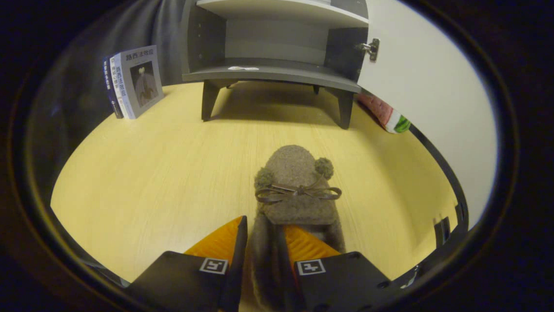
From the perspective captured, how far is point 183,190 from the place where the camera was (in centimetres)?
19.0

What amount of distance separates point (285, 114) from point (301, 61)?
307 mm

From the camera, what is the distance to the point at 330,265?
61 mm

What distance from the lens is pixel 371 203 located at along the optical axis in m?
0.206

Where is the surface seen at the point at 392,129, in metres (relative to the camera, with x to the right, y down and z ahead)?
(0.348, -0.091, 0.380)

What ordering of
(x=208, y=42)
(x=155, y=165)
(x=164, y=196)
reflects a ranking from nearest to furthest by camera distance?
(x=164, y=196), (x=155, y=165), (x=208, y=42)

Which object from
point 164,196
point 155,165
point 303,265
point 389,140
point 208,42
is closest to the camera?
point 303,265

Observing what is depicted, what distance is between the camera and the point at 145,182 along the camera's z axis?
185mm

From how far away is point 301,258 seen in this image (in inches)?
3.08

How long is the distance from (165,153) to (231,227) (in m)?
0.214

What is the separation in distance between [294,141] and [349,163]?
113 mm

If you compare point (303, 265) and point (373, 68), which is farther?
point (373, 68)

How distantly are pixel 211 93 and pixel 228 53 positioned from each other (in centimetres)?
28.8

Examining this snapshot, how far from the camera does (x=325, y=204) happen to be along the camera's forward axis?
0.454 feet

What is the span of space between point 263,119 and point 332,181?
20.6 cm

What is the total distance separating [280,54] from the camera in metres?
0.453

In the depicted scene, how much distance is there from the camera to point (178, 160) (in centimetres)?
22.8

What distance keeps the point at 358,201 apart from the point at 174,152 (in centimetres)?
31.5

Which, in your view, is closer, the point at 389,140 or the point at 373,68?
the point at 373,68

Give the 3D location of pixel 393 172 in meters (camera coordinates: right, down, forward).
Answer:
(0.239, 0.038, 0.261)

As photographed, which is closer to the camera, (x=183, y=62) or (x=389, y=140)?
(x=183, y=62)

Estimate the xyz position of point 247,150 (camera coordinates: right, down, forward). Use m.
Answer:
(-0.048, -0.011, 0.263)

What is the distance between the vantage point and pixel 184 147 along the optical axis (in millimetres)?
251
